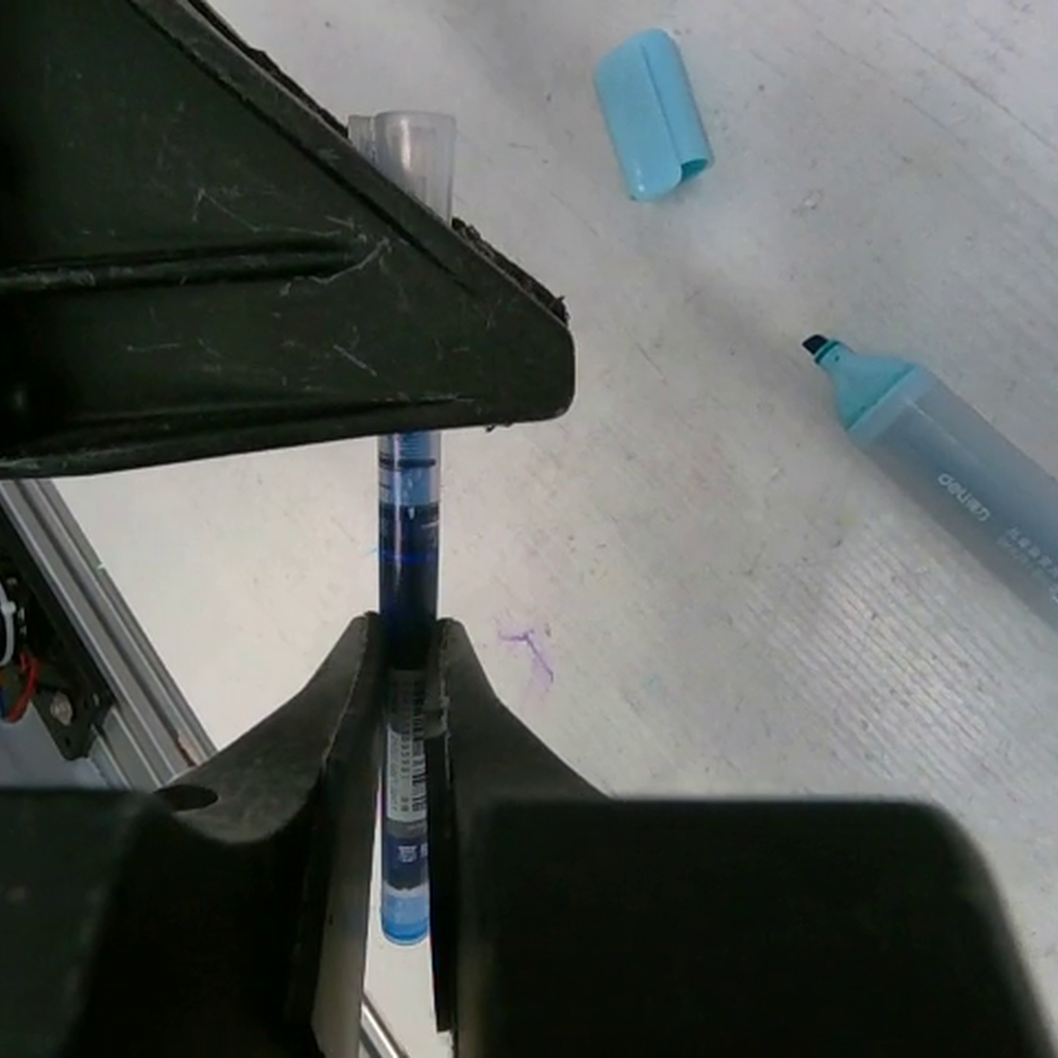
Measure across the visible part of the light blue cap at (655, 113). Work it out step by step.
True size ≈ 2.3 cm
Edges: (609, 128), (693, 101)
Apparent size = √((693 − 609)² + (128 − 101)²) = 88 px
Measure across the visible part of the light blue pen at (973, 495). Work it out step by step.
True size ≈ 2.3 cm
Edges: (946, 526), (1016, 450)
Apparent size = √((1016 − 946)² + (526 − 450)²) = 103 px
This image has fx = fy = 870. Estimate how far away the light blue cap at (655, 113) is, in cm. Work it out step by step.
Distance = focal length × true size ÷ apparent size = 870 × 2.3 ÷ 88 = 22.7 cm
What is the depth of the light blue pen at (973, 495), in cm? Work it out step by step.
Distance = focal length × true size ÷ apparent size = 870 × 2.3 ÷ 103 = 19.4 cm
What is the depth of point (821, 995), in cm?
3.0
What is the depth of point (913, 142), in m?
0.207
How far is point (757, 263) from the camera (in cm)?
23.4
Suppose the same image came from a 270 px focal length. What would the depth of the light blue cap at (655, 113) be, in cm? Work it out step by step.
Distance = focal length × true size ÷ apparent size = 270 × 2.3 ÷ 88 = 7.1 cm
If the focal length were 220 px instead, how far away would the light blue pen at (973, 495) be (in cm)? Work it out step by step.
Distance = focal length × true size ÷ apparent size = 220 × 2.3 ÷ 103 = 4.9 cm
